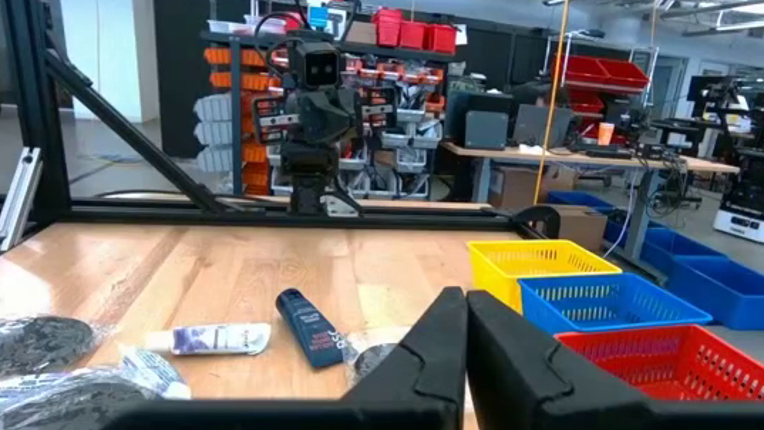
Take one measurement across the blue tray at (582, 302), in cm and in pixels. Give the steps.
Physical size ≈ 16.0 cm
Edges: (522, 307), (678, 299)
Size in pixels = sqrt((678 - 522)^2 + (307 - 299)^2) = 156 px
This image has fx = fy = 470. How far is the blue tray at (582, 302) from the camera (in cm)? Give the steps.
Depth = focal length * physical size / size in pixels = 470 * 16.0 / 156 = 48.2 cm
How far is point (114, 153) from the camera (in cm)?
318.1
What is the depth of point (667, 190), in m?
3.18
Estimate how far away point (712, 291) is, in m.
2.30
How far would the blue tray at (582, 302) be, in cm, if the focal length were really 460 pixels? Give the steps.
Depth = focal length * physical size / size in pixels = 460 * 16.0 / 156 = 47.2 cm
